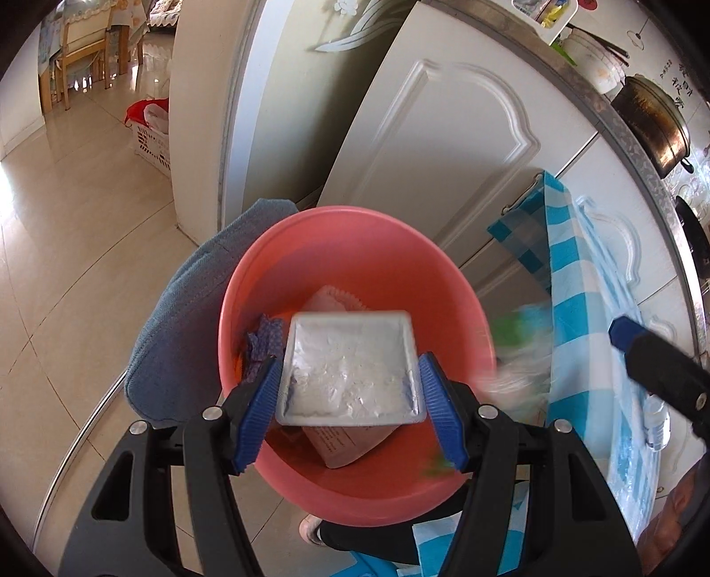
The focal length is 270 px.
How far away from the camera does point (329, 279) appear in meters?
0.273

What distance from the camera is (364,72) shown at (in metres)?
0.508

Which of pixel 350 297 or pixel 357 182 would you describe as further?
pixel 357 182

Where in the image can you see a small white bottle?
(657,426)

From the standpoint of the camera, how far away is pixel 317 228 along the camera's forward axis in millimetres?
202

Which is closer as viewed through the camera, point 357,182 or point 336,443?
point 336,443

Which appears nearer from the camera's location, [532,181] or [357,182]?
[532,181]

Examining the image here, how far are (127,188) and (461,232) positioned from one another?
1.083m

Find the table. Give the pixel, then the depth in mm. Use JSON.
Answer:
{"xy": [573, 311], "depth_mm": 198}

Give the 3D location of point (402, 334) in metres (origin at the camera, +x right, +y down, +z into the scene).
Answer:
(0.024, 0.021, 0.125)

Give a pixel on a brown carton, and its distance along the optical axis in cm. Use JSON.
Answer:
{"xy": [342, 444], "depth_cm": 21.9}

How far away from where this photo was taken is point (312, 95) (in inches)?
18.08

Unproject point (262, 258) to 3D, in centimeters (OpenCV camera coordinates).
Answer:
(-5.7, -2.0, 16.8)

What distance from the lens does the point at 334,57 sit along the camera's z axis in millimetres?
397

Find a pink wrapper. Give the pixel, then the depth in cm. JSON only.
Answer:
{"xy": [329, 302], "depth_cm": 28.2}

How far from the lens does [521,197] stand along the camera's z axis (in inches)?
16.80

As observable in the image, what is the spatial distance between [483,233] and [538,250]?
132mm

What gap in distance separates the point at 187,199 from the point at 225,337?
58.7 centimetres

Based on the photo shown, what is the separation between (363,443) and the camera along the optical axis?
0.220 m

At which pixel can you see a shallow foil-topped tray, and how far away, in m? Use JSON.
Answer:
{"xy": [351, 373], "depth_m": 0.118}

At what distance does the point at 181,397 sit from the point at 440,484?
191 millimetres

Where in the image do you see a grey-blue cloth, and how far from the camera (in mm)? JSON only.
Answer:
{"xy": [187, 320], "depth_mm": 159}

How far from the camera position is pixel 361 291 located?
287 mm
